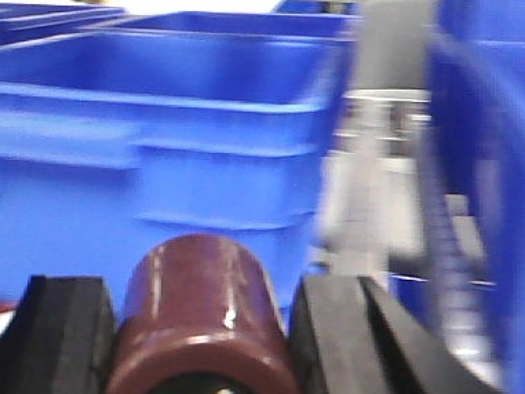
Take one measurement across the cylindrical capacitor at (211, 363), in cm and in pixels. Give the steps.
True size ≈ 2.6 cm
Edge pixels: (110, 363), (291, 363)
Size in the image = 291 − 110 = 181 px
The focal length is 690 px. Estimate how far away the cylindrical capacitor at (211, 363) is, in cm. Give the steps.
Depth = focal length × true size / size in the image = 690 × 2.6 / 181 = 9.9 cm
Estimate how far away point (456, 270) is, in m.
0.57
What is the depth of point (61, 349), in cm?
9.3
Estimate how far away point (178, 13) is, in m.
1.03
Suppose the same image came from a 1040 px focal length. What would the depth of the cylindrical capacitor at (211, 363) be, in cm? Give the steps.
Depth = focal length × true size / size in the image = 1040 × 2.6 / 181 = 14.9 cm
